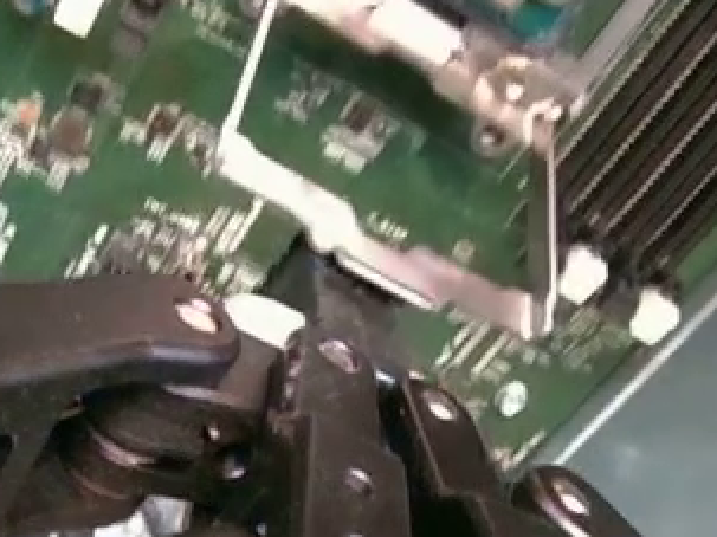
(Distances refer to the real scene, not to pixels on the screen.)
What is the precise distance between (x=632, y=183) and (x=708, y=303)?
0.036m

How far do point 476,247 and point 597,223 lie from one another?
0.026m

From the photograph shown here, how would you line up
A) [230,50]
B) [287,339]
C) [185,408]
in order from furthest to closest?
[230,50], [287,339], [185,408]

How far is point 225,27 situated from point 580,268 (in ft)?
0.288

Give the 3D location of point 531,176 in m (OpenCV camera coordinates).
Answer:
(0.037, -0.019, 0.209)

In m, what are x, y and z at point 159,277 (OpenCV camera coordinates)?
(-0.025, 0.001, 0.117)

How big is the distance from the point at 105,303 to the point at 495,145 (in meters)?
0.120

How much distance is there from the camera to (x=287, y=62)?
19.3cm

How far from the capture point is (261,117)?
198 mm

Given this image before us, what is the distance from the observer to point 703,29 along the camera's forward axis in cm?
19.5

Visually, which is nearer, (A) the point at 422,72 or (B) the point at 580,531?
(B) the point at 580,531

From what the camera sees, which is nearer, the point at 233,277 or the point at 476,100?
the point at 476,100

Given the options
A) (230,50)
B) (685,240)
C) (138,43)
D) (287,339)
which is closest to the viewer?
(287,339)

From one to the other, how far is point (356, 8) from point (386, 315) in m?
0.063

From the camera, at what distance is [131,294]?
109 millimetres

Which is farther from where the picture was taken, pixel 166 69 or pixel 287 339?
pixel 166 69

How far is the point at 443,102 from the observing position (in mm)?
200

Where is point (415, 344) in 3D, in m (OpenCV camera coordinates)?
(0.013, 0.018, 0.227)

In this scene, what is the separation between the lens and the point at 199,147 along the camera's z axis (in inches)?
7.87

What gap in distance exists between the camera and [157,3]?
174mm

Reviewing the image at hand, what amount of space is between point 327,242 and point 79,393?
0.073 meters

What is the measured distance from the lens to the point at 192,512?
112mm

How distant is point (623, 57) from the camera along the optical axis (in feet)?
0.645
